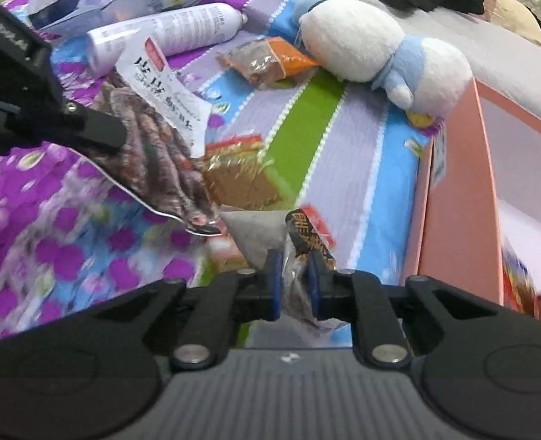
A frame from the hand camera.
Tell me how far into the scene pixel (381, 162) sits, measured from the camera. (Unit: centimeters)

It's about 32.6 cm away.

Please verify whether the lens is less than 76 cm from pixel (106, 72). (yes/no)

Yes.

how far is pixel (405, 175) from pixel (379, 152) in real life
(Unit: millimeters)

Looks like 37 mm.

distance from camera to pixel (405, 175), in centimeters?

32.0 cm or so.

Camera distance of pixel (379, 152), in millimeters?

Estimated at 333 mm.

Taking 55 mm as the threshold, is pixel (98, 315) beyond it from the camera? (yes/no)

Yes.

